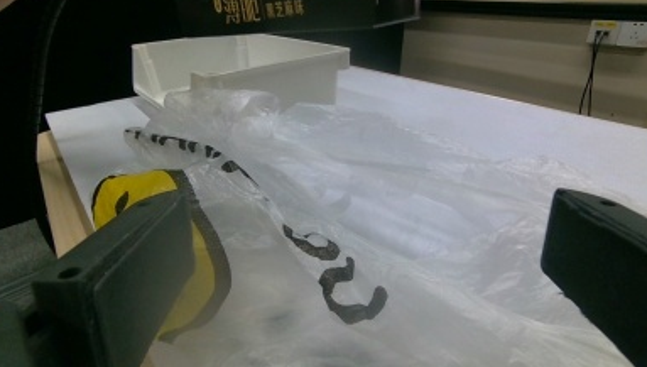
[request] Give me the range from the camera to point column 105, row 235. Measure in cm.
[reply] Looks like 6.8 cm.
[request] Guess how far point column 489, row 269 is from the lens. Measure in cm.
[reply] Somewhere near 22.1 cm.
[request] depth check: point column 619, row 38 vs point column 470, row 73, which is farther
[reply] Point column 470, row 73 sits farther back.
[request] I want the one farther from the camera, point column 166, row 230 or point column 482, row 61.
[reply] Point column 482, row 61 is farther.
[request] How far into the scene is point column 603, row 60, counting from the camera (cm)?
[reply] 121.4 cm or so.
